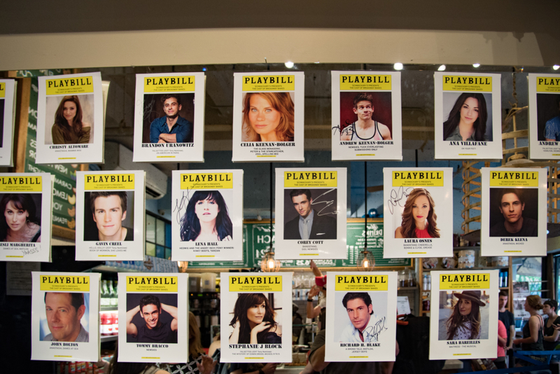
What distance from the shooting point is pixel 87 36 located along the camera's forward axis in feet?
5.80

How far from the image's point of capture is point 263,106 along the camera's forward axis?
64.2 inches

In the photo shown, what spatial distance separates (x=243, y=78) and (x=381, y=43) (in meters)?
0.60

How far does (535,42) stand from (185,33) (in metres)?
1.48

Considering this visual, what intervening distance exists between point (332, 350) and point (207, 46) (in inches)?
52.1

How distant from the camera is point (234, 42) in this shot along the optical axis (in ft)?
5.73

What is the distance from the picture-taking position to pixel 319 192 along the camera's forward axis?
1.60 m

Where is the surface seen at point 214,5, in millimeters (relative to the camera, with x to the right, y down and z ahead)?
(-278, -773, 1765)

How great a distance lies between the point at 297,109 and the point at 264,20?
0.45m

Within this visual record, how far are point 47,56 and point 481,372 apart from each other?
2.18 meters

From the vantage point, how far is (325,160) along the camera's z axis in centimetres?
161

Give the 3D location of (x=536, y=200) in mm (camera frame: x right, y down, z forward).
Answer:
(982, 52, 1587)

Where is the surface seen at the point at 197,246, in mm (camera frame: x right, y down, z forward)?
(-314, 224, 1569)

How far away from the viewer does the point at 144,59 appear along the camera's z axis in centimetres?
175

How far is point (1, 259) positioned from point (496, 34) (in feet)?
7.30

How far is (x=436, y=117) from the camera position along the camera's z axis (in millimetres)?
1613

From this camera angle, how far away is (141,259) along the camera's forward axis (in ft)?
5.11

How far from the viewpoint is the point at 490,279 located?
1.58m
